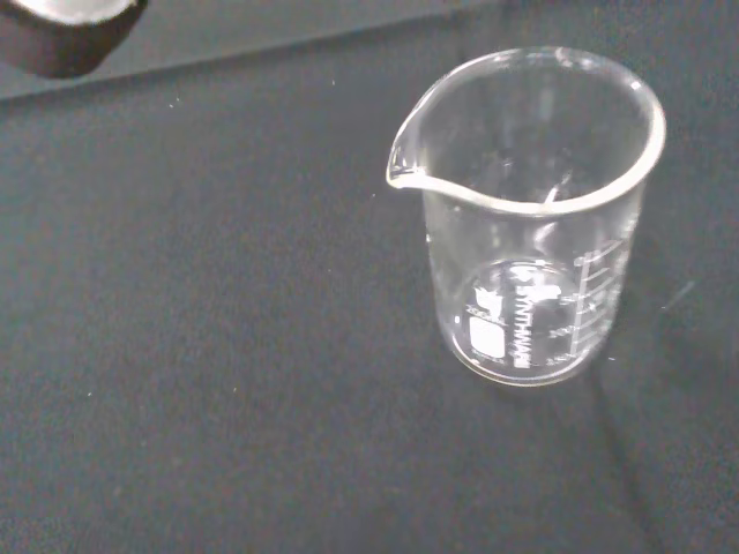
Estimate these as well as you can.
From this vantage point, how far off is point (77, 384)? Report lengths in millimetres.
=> 282 mm
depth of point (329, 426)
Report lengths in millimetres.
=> 259 mm
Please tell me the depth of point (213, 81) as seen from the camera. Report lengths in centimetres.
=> 39.1 cm
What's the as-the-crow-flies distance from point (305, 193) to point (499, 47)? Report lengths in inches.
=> 5.4 in
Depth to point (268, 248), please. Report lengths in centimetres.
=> 31.4 cm
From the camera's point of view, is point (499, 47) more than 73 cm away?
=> No
